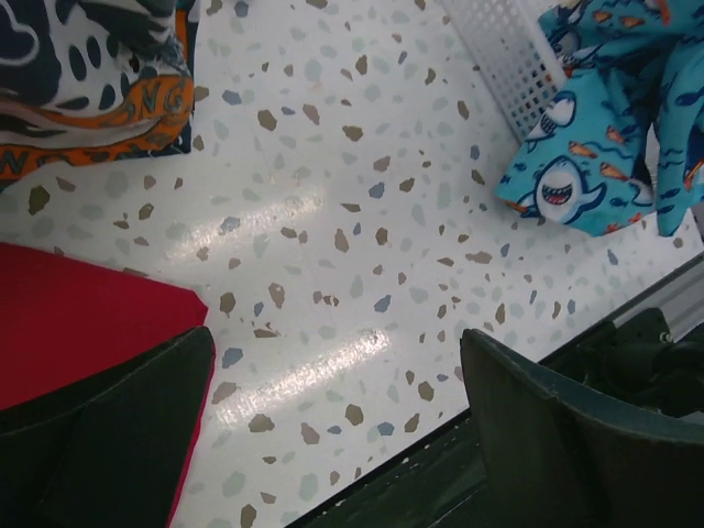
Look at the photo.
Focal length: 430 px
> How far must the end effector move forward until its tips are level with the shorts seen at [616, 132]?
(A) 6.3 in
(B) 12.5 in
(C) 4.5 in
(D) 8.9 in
(D) 8.9 in
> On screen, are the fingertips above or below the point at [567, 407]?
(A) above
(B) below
(A) above
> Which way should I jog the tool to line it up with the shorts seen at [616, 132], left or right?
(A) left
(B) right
(B) right
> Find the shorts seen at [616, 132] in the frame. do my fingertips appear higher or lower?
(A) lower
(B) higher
(A) lower
